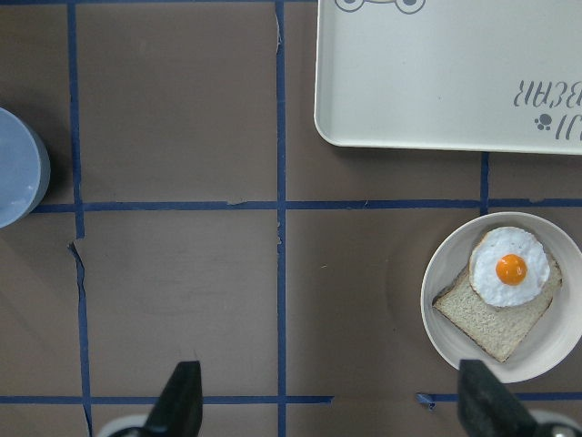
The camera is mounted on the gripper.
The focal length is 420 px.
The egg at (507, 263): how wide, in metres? 0.091 metres
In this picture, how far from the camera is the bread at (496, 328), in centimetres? 49.2 centimetres
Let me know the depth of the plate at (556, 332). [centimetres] 49.9 centimetres
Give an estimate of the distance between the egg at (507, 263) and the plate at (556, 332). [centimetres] 11.3 centimetres
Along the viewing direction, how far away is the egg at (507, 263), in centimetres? 47.5 centimetres
